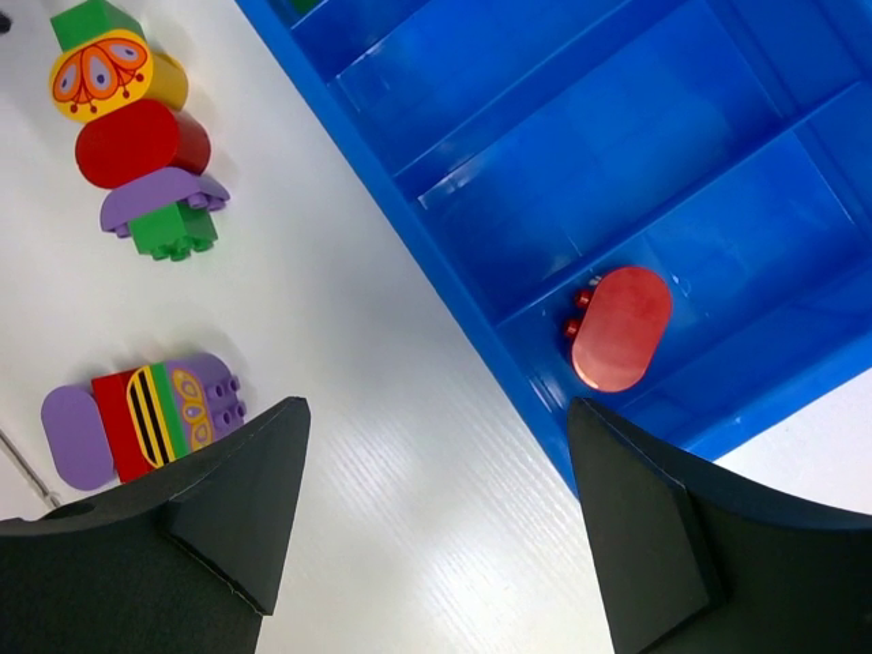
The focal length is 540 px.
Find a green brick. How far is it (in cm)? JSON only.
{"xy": [177, 230], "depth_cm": 28.8}
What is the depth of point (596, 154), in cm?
28.2
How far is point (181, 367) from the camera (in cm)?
29.7
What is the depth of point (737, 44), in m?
0.268
